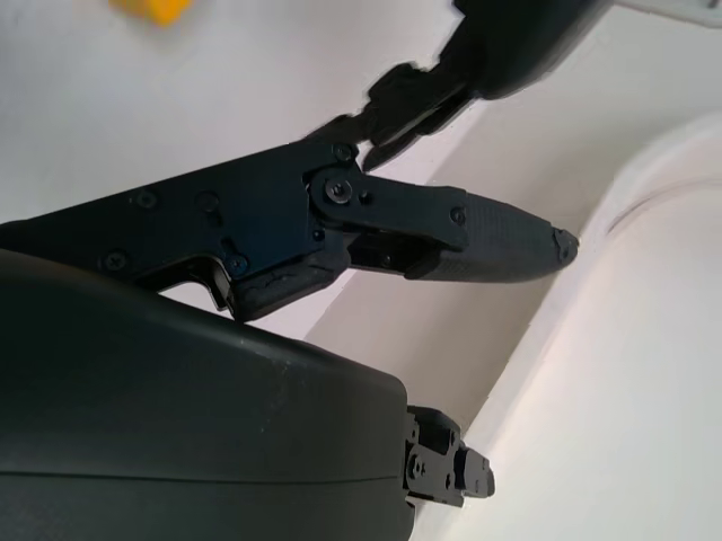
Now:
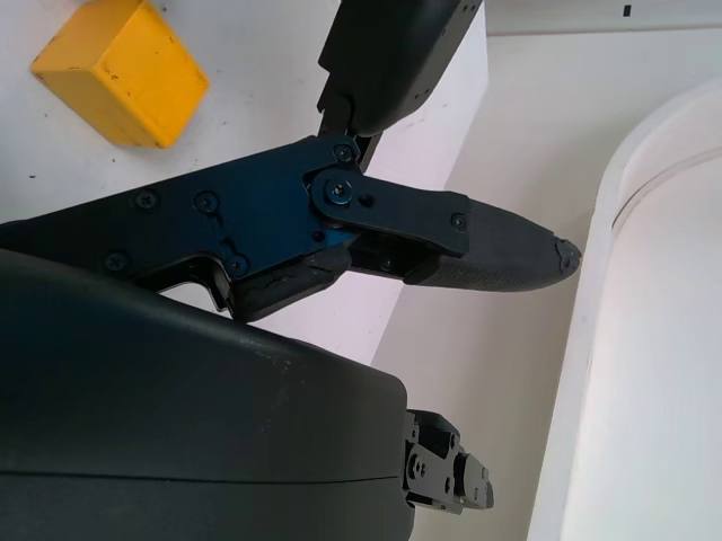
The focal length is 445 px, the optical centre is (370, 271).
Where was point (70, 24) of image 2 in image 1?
out of view
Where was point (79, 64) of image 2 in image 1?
out of view
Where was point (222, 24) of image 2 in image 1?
out of view
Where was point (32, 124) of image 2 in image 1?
out of view
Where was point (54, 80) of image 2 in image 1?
out of view
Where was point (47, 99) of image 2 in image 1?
out of view
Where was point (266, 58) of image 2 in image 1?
out of view
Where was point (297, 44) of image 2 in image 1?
out of view
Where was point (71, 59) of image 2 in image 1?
out of view
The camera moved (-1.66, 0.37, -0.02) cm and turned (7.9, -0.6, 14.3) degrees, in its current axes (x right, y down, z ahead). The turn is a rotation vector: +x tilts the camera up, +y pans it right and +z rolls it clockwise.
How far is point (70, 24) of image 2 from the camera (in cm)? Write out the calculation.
In image 1: out of view, so can't triangulate
Estimated depth: about 22.1 cm
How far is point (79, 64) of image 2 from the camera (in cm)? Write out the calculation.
In image 1: out of view, so can't triangulate
Estimated depth: about 20.0 cm
